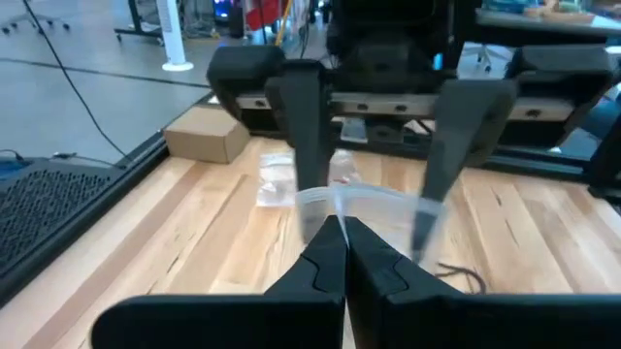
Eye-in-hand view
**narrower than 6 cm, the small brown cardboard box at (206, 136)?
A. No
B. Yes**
A. No

